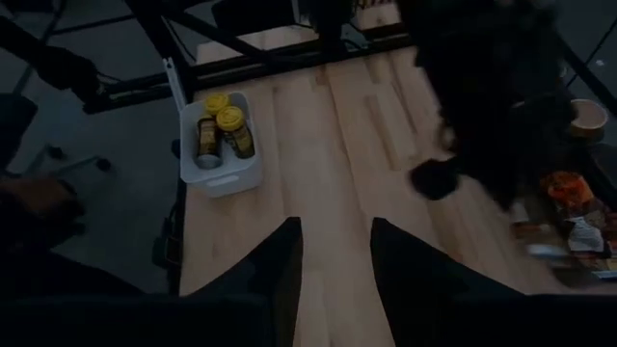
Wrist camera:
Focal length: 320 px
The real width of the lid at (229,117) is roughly 48 millimetres.
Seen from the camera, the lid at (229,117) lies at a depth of 569 millimetres.
